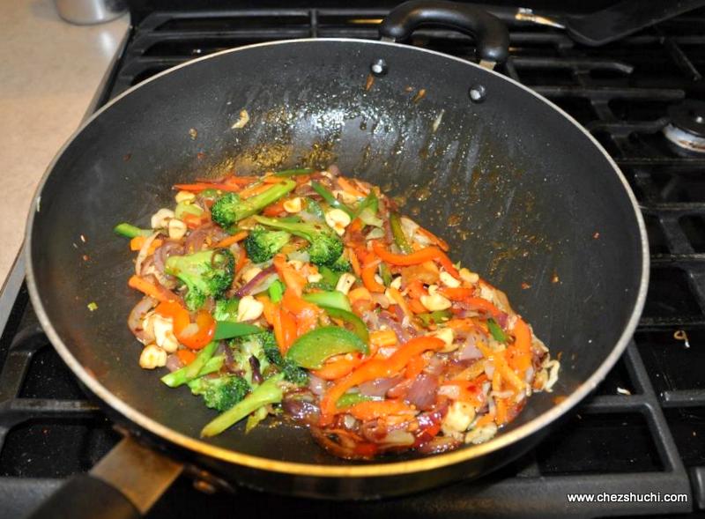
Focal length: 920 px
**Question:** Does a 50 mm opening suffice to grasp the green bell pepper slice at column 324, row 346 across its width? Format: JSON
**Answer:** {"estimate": true}

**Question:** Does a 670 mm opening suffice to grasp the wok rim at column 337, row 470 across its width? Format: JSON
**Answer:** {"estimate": true}

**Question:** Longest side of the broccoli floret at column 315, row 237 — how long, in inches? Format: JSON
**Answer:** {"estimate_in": 2.4}

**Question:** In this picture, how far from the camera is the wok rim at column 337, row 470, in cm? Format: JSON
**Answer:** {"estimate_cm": 41.4}

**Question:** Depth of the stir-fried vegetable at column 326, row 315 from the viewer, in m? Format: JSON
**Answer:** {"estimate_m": 0.566}

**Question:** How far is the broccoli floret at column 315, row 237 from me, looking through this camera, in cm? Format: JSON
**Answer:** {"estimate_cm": 59.6}

